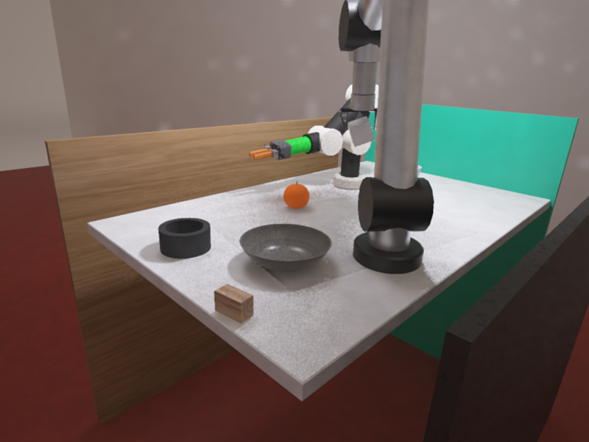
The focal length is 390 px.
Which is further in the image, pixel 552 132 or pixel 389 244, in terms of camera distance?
pixel 552 132

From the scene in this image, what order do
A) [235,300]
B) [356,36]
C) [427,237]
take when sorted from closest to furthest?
[235,300] < [356,36] < [427,237]

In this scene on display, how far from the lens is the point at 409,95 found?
688mm

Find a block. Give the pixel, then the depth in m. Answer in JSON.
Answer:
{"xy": [234, 303], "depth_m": 0.575}

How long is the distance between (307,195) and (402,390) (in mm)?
919

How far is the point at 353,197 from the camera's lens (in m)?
1.19

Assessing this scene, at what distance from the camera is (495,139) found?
51.65 inches

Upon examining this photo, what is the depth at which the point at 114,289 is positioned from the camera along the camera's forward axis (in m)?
1.20

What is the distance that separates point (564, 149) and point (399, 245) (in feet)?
2.61

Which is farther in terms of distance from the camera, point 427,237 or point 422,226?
point 427,237

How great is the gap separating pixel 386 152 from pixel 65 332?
66.19 inches

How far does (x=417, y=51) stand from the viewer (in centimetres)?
68.0

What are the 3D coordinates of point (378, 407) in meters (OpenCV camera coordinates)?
(0.302, 0.668, 1.412)

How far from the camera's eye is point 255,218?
989 mm

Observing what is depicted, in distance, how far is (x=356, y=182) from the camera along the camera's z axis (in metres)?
1.25

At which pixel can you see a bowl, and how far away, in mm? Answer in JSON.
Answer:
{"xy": [285, 246], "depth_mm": 819}

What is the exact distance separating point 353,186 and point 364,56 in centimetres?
45.7

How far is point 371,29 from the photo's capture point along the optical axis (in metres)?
0.84

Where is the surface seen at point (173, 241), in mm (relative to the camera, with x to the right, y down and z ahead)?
(-232, 39, 756)
